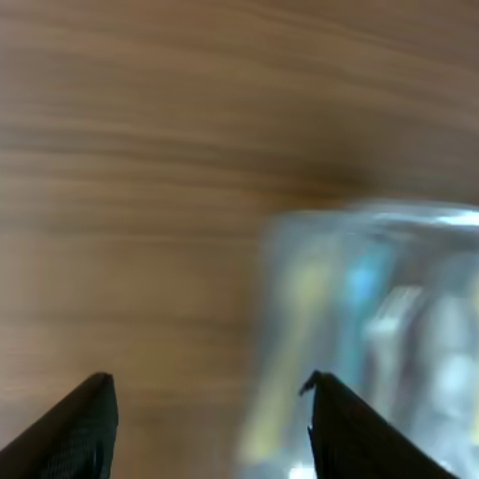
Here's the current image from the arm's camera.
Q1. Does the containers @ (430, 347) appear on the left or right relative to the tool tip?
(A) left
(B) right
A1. B

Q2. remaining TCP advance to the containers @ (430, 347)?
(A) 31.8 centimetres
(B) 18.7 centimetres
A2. B

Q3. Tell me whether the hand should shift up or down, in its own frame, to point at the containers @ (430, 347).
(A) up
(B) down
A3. B

